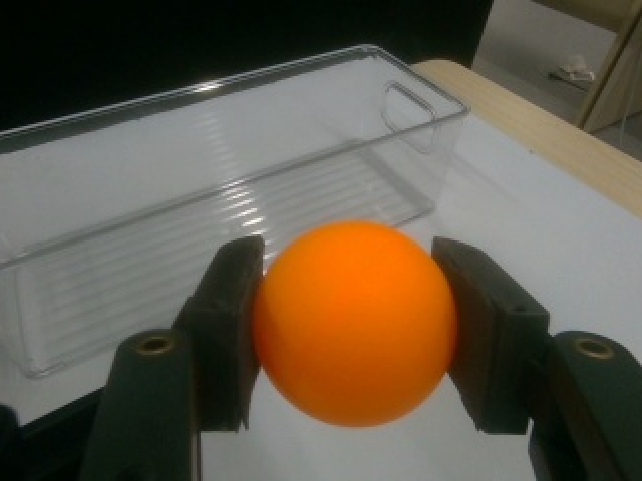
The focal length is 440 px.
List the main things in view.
orange ball, clear plastic bin, black gripper, white table with wooden edge
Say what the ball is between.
the two gripper jaws
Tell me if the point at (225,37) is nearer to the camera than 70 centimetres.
no
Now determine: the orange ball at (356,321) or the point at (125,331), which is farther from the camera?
the point at (125,331)
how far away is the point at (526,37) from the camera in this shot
225.3 centimetres
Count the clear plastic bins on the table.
one
